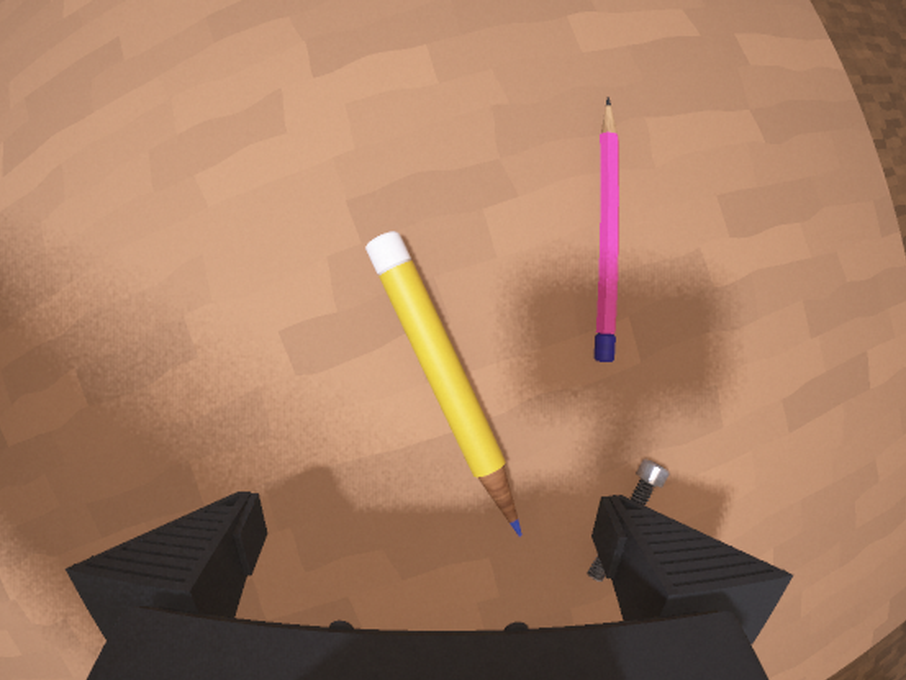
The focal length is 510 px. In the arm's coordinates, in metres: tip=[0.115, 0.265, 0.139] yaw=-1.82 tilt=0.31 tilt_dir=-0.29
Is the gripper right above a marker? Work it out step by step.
Marker: at (443, 369)
Going straight down, the gripper lands at: (428, 472)
Offset right in the image ~ 0.004 m
Offset up in the image ~ 0.039 m
Image right, in the arm's axes = (cos(yaw), sin(yaw)) = (cos(-1.82), sin(-1.82)) = (-0.247, -0.969)
Image up, in the arm's axes = (-sin(yaw), cos(yaw)) = (0.969, -0.247)
Move = offset right * image right + offset up * image up = 0.004 * (-0.247, -0.969) + 0.039 * (0.969, -0.247) = (0.037, -0.014) m
Target = tip + move = (0.115, 0.265) + (0.037, -0.014) = (0.152, 0.251) m
Length of the move = sqrt(0.037**2 + (-0.014)**2) = 0.040 m
Lined up (within 0.02 m)? 0.040 >= 0.02, so no
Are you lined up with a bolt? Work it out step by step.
Bolt: at (641, 495)
Going straight down, the gripper lands at: (428, 472)
Offset right in the image ~ 0.082 m
Offset up in the image ~ -0.009 m
Image right, in the arm's axes = (cos(yaw), sin(yaw)) = (cos(-1.82), sin(-1.82)) = (-0.247, -0.969)
Image up, in the arm's axes = (-sin(yaw), cos(yaw)) = (0.969, -0.247)
Move = offset right * image right + offset up * image up = 0.082 * (-0.247, -0.969) + (-0.009) * (0.969, -0.247) = (-0.029, -0.077) m
Target = tip + move = (0.115, 0.265) + (-0.029, -0.077) = (0.086, 0.188) m
Length of the move = sqrt((-0.029)**2 + (-0.077)**2) = 0.082 m
Lined up (within 0.02 m)? 0.082 >= 0.02, so no
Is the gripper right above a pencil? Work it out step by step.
Pencil: at (608, 240)
Going straight down, the gripper lands at: (428, 472)
Offset right in the image ~ 0.065 m
Offset up in the image ~ 0.087 m
Image right, in the arm's axes = (cos(yaw), sin(yaw)) = (cos(-1.82), sin(-1.82)) = (-0.247, -0.969)
Image up, in the arm's axes = (-sin(yaw), cos(yaw)) = (0.969, -0.247)
Move = offset right * image right + offset up * image up = 0.065 * (-0.247, -0.969) + 0.087 * (0.969, -0.247) = (0.068, -0.084) m
Target = tip + move = (0.115, 0.265) + (0.068, -0.084) = (0.183, 0.181) m
Length of the move = sqrt(0.068**2 + (-0.084)**2) = 0.108 m
Lined up (within 0.02 m)? 0.108 >= 0.02, so no
